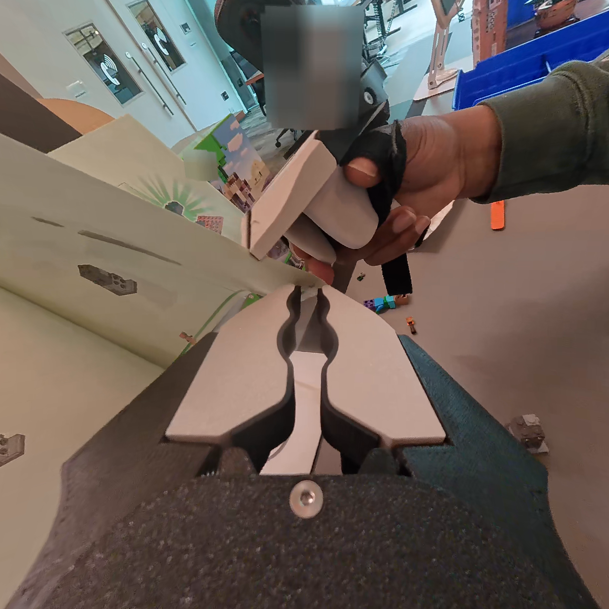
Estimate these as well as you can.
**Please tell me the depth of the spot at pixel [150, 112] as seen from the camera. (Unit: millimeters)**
4228 millimetres

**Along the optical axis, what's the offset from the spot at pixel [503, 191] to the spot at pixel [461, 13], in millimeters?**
1432 millimetres

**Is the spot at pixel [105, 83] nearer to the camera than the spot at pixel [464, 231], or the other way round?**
the spot at pixel [464, 231]

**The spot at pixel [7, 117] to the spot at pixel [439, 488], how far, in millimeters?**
354 millimetres

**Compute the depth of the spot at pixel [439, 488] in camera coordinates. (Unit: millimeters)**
53 millimetres

